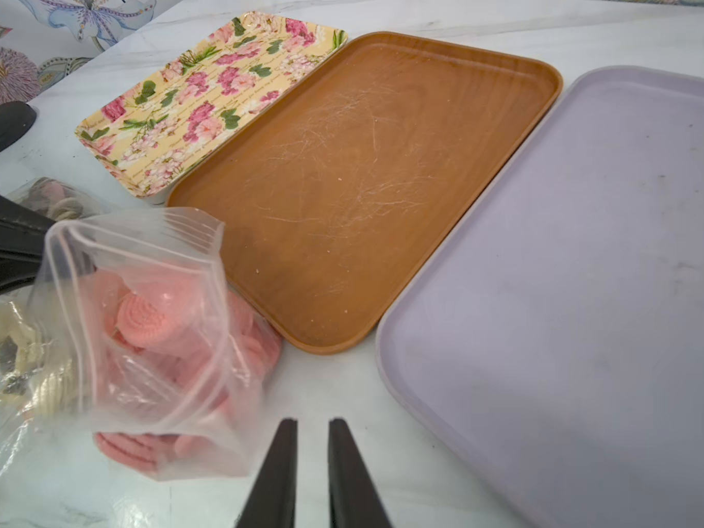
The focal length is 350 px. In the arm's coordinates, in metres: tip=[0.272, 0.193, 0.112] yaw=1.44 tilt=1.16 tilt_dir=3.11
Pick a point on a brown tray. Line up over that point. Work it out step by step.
Brown tray: pixel (363, 180)
Going straight down, the gripper lands at: (355, 491)
Offset right in the image ~ 0.020 m
Offset up in the image ~ 0.198 m
Image right, in the arm's axes = (cos(yaw), sin(yaw)) = (cos(1.44), sin(1.44)) = (0.130, 0.991)
Image up, in the arm's axes = (-sin(yaw), cos(yaw)) = (-0.991, 0.130)
Move = offset right * image right + offset up * image up = 0.020 * (0.130, 0.991) + 0.198 * (-0.991, 0.130) = (-0.194, 0.046) m
Target = tip + move = (0.272, 0.193) + (-0.194, 0.046) = (0.078, 0.239) m
Distance to move = sqrt((-0.194)**2 + 0.046**2) = 0.199 m
Lined up already (within 0.02 m)? 0.199 >= 0.02, so no
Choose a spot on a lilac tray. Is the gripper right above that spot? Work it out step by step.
Lilac tray: pixel (632, 271)
Going straight down, the gripper lands at: (355, 491)
Offset right in the image ~ 0.163 m
Offset up in the image ~ 0.094 m
Image right, in the arm's axes = (cos(yaw), sin(yaw)) = (cos(1.44), sin(1.44)) = (0.130, 0.991)
Image up, in the arm's axes = (-sin(yaw), cos(yaw)) = (-0.991, 0.130)
Move = offset right * image right + offset up * image up = 0.163 * (0.130, 0.991) + 0.094 * (-0.991, 0.130) = (-0.072, 0.174) m
Target = tip + move = (0.272, 0.193) + (-0.072, 0.174) = (0.200, 0.367) m
Distance to move = sqrt((-0.072)**2 + 0.174**2) = 0.188 m
Lined up (within 0.02 m)? 0.188 >= 0.02, so no
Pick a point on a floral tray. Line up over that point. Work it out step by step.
Floral tray: pixel (203, 101)
Going straight down, the gripper lands at: (355, 491)
Offset right in the image ~ -0.157 m
Offset up in the image ~ 0.368 m
Image right, in the arm's axes = (cos(yaw), sin(yaw)) = (cos(1.44), sin(1.44)) = (0.130, 0.991)
Image up, in the arm's axes = (-sin(yaw), cos(yaw)) = (-0.991, 0.130)
Move = offset right * image right + offset up * image up = -0.157 * (0.130, 0.991) + 0.368 * (-0.991, 0.130) = (-0.385, -0.108) m
Target = tip + move = (0.272, 0.193) + (-0.385, -0.108) = (-0.113, 0.085) m
Distance to move = sqrt((-0.385)**2 + (-0.108)**2) = 0.400 m
Lined up already (within 0.02 m)? 0.400 >= 0.02, so no
